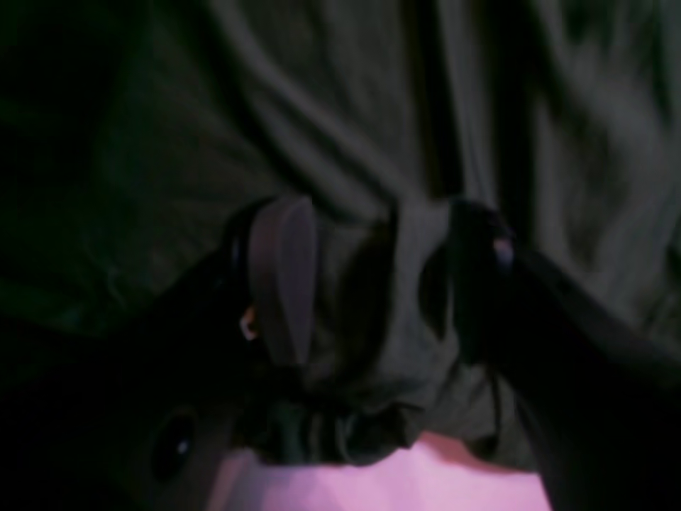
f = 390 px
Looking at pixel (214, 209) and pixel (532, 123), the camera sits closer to pixel (532, 123).
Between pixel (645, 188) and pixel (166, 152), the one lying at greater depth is pixel (166, 152).
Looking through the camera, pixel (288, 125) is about nineteen centimetres away.
